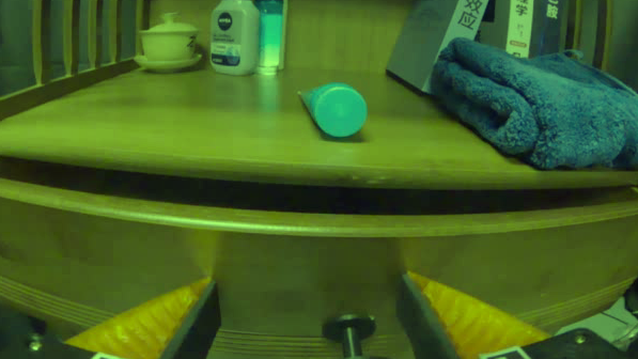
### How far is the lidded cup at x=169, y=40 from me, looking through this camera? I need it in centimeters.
Maybe 36.4 centimetres.

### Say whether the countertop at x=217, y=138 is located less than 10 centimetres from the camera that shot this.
nope

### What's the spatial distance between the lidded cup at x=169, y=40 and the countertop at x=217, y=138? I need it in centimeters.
approx 26.3 centimetres

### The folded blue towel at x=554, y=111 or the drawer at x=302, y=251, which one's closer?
The drawer, by the look of it.

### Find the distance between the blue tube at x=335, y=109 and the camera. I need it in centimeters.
Estimated at 20.2 centimetres.

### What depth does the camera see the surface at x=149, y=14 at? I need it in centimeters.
About 42.2 centimetres from the camera.

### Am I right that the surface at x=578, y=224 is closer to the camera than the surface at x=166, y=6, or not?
yep

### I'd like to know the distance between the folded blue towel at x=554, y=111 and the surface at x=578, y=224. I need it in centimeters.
About 7.5 centimetres.

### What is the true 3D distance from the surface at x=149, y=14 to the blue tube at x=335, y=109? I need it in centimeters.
roughly 41.4 centimetres

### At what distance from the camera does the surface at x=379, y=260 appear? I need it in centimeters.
Roughly 14.5 centimetres from the viewpoint.

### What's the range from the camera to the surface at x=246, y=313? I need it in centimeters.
Maybe 15.3 centimetres.

